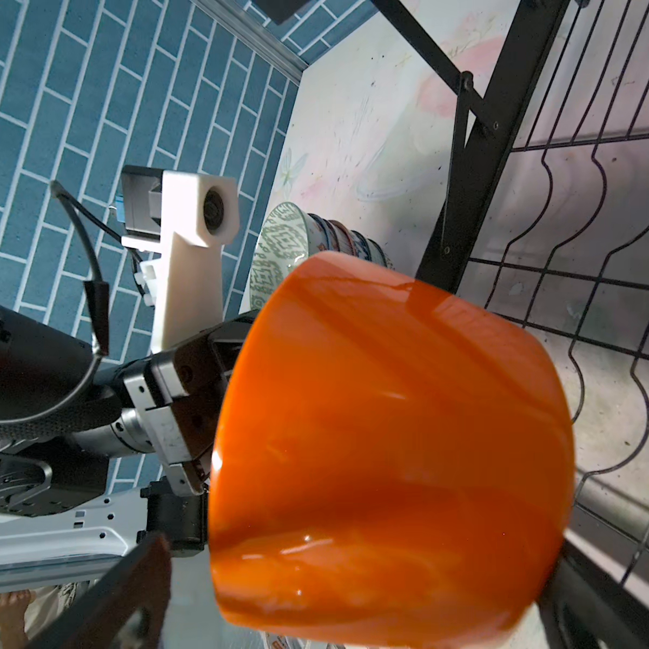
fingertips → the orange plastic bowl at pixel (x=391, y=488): 3.6 cm
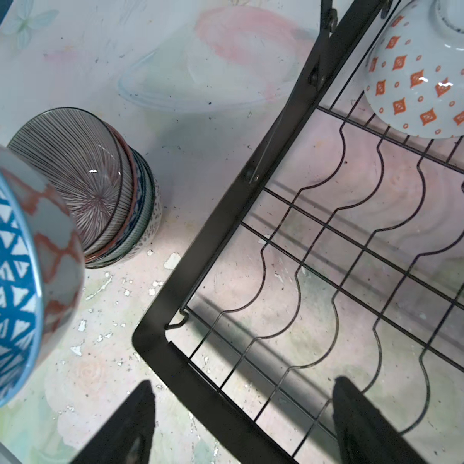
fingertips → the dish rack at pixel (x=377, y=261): 18.2 cm
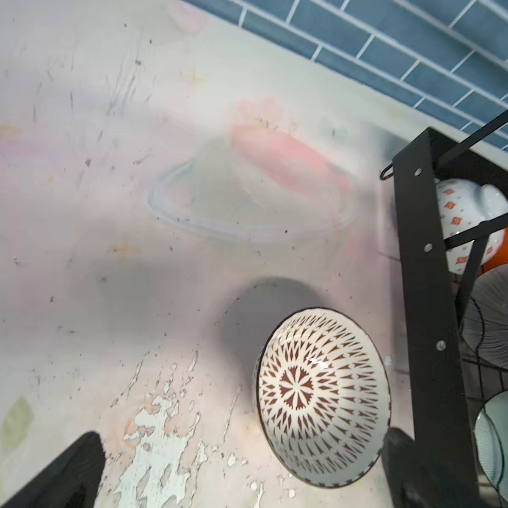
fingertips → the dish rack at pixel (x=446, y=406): 23.5 cm
